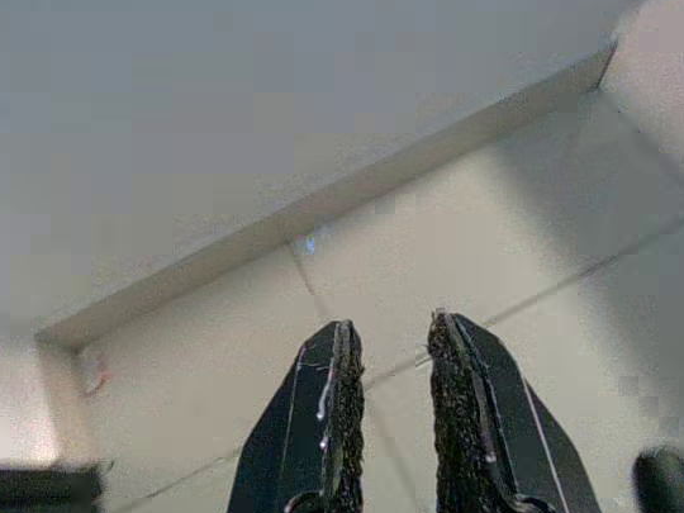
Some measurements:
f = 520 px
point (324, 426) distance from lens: 73 mm
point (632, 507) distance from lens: 586 mm
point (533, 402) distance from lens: 77 mm
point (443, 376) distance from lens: 93 mm
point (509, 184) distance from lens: 811 mm
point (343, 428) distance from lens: 80 mm
